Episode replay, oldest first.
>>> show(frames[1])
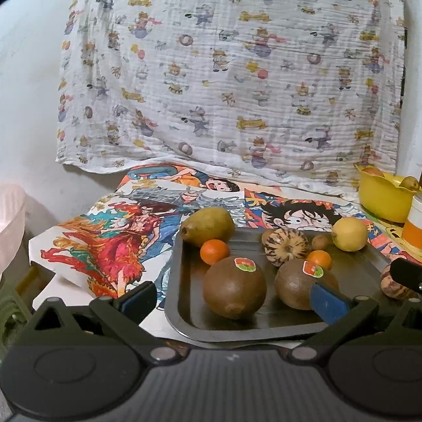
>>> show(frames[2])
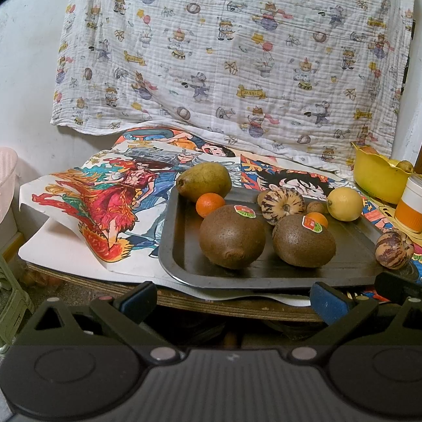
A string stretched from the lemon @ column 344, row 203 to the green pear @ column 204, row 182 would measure 21.0 cm.
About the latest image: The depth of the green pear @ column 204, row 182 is 27.8 cm.
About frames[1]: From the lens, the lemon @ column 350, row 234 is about 33.2 cm away.
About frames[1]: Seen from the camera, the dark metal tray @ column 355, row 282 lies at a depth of 27.9 cm.
